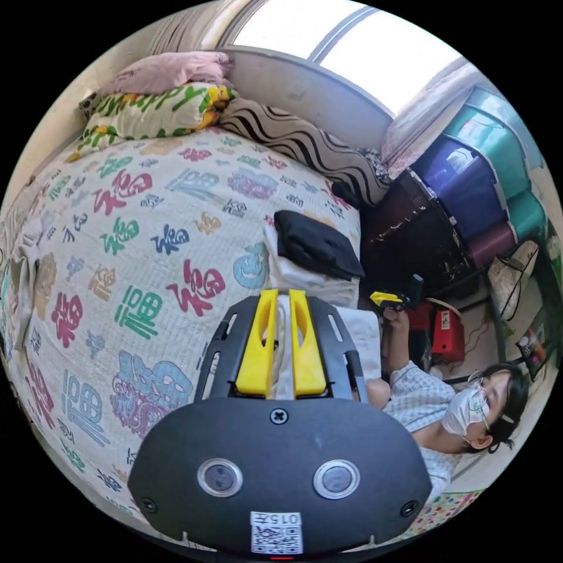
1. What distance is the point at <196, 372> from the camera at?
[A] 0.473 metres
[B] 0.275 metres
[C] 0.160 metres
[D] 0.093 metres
B
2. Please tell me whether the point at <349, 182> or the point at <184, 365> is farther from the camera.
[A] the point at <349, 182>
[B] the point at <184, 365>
A
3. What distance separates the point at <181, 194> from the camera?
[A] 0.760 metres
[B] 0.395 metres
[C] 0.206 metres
B
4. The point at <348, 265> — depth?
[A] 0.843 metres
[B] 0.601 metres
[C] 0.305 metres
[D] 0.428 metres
D
